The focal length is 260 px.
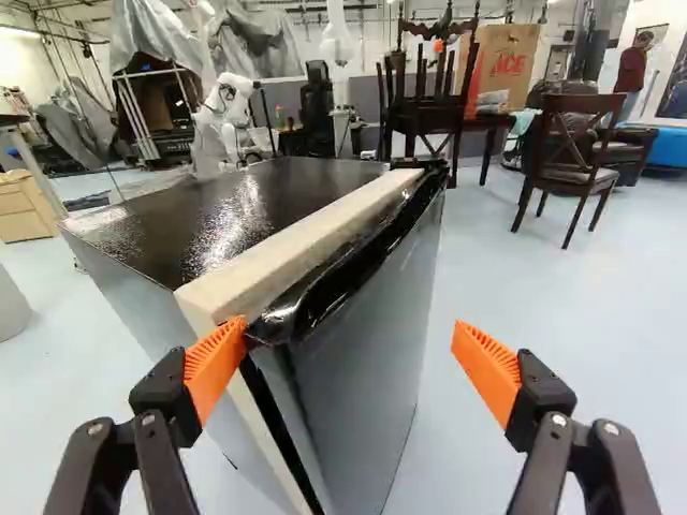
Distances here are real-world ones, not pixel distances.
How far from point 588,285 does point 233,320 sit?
183.1cm

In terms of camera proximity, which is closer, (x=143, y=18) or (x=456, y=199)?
(x=456, y=199)

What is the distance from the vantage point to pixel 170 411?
10.5 centimetres

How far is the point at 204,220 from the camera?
12.04 inches

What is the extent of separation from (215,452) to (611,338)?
1605 mm

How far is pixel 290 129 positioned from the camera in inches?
97.48

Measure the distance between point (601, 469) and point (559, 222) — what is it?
2.552 metres

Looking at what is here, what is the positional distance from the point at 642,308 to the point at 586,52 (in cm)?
355.2

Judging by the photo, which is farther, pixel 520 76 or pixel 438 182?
pixel 520 76

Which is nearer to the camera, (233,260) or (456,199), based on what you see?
(233,260)

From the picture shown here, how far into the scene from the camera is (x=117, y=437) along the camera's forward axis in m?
0.098

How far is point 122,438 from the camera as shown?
0.098 metres

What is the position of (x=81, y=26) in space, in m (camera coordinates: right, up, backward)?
(-6.199, 5.443, -5.324)

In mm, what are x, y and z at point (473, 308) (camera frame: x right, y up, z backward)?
(595, -208, -1287)

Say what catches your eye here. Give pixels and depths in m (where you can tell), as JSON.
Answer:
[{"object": "pale strip", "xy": [294, 247], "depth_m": 0.237}, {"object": "door", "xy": [371, 371]}]

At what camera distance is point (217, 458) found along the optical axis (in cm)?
78.9

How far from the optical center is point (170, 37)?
11.699 ft

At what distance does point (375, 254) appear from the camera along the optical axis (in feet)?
0.854
